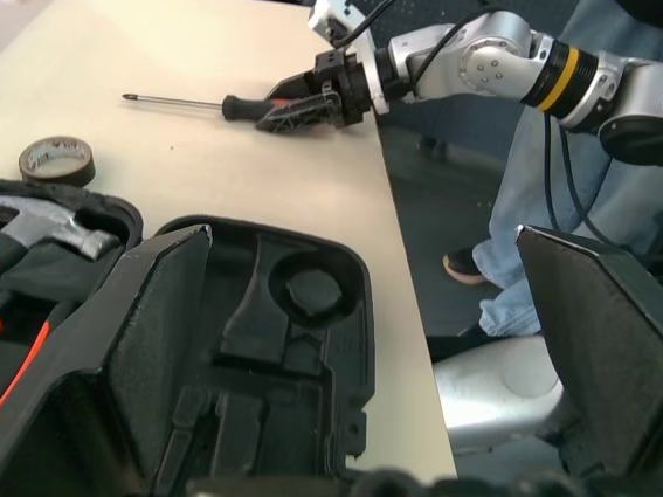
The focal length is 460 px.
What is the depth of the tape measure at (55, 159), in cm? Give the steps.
Actual size ≈ 5.5 cm
Edges: (20, 156), (93, 163)
Size in the image = √((93 − 20)² + (163 − 156)²) = 73 px
Distance from the camera = focal length × actual size / size in the image = 460 × 5.5 / 73 = 34.7 cm
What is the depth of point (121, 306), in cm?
6.6
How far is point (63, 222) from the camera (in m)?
0.29
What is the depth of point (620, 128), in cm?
36.4
